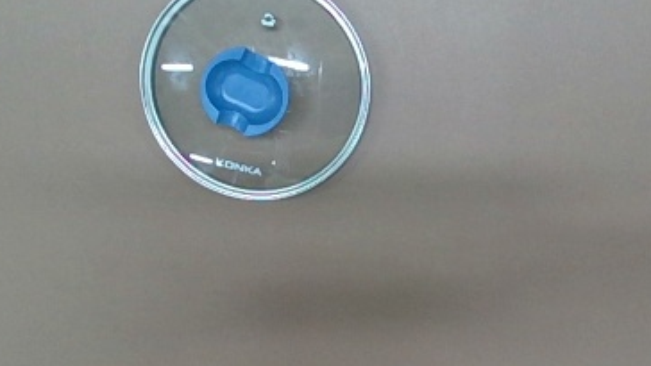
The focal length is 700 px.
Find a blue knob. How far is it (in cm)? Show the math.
Pixel: (244, 90)
Edges: (204, 72), (284, 112)
Size in the image = sqrt((284 - 204)^2 + (112 - 72)^2) = 89 px
True size ≈ 6.1 cm
Distance = focal length * true size / size in the image = 700 * 6.1 / 89 = 48.0 cm
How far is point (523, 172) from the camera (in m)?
0.55
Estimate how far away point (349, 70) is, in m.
0.52
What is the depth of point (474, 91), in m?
0.53
